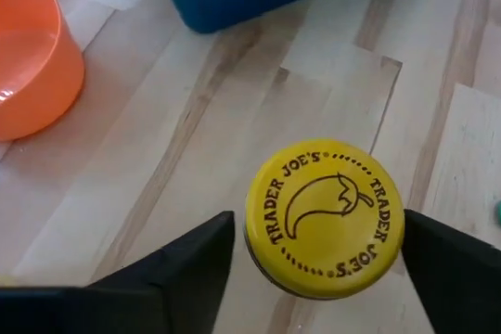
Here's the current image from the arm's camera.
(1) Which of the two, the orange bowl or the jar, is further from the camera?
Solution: The orange bowl.
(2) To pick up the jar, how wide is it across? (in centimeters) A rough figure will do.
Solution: 5 cm.
